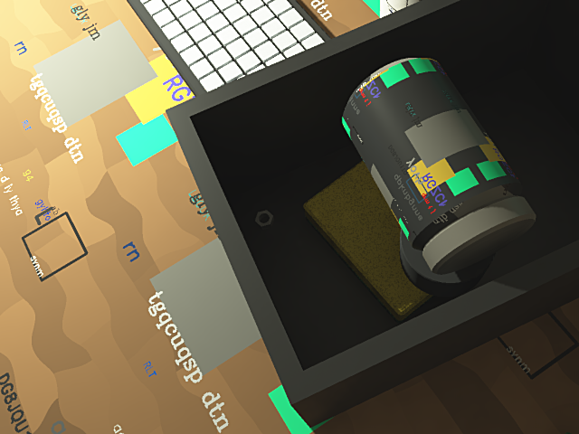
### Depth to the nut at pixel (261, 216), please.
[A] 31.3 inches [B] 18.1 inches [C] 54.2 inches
B

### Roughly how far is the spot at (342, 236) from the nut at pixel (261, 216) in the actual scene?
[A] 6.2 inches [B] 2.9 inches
B

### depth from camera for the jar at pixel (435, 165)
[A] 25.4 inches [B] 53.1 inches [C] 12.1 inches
C

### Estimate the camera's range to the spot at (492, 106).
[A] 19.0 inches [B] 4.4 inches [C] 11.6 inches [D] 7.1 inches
A

